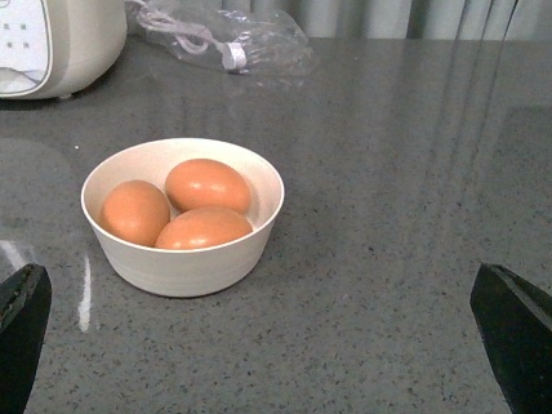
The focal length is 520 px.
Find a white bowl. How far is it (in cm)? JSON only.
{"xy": [209, 270], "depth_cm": 26.7}
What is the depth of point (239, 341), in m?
0.262
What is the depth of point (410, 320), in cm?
27.3
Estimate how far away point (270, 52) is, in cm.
58.3
